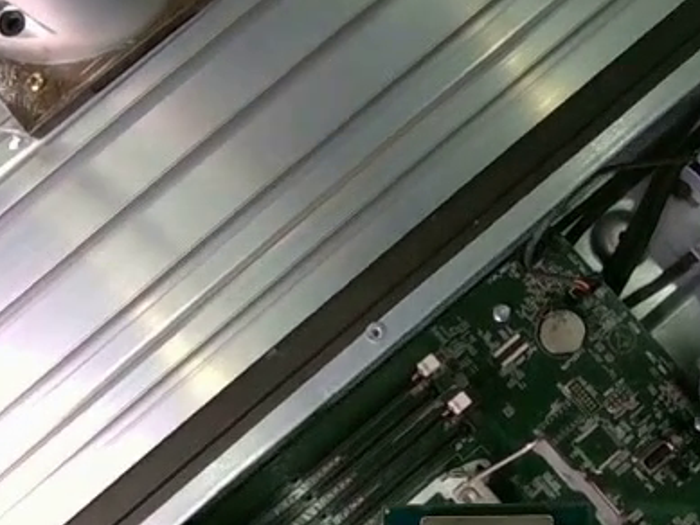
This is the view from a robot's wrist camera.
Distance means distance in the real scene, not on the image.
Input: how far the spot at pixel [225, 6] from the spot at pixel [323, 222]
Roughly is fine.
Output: 5 inches.
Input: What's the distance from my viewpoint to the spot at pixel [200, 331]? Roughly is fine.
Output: 14 inches.
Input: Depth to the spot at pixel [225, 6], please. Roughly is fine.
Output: 15 inches.
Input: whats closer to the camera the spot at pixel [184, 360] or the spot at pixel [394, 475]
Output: The spot at pixel [394, 475].
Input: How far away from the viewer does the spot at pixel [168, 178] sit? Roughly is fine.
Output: 15 inches.
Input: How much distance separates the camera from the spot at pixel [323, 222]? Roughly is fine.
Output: 14 inches.
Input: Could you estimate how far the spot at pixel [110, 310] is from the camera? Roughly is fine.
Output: 15 inches.
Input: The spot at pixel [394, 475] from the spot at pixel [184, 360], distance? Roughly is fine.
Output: 5 inches.
